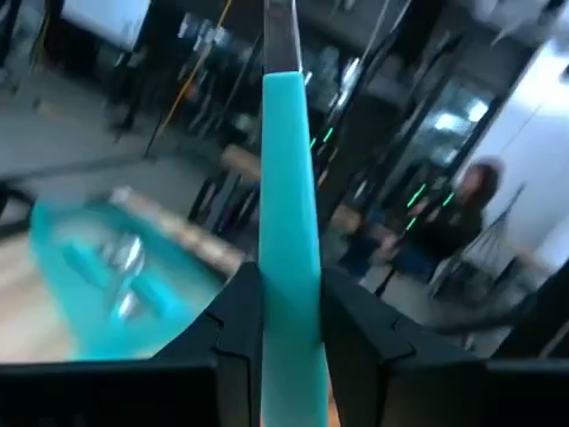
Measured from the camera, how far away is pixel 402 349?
0.06 metres

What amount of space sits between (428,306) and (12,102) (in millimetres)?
4402

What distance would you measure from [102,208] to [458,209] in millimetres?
2166

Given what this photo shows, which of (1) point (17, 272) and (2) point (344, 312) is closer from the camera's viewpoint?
(2) point (344, 312)

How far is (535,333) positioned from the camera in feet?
1.94

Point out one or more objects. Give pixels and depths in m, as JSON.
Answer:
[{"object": "teal-handled spoon", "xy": [283, 178], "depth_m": 0.110}]

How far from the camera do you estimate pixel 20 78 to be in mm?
4274

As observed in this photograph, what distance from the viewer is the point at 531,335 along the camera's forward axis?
592 millimetres

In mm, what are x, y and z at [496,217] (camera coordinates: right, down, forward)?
(2345, 48, 4438)

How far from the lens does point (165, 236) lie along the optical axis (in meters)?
0.62

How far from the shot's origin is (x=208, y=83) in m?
4.67

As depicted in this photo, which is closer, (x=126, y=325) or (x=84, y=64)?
(x=126, y=325)

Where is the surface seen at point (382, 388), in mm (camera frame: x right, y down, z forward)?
(17, 31, 68)

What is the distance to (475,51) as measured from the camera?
4322 millimetres

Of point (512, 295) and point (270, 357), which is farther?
point (512, 295)

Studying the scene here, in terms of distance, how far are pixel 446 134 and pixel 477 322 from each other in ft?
13.97

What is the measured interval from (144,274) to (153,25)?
4.89m

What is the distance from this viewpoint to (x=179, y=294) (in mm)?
562
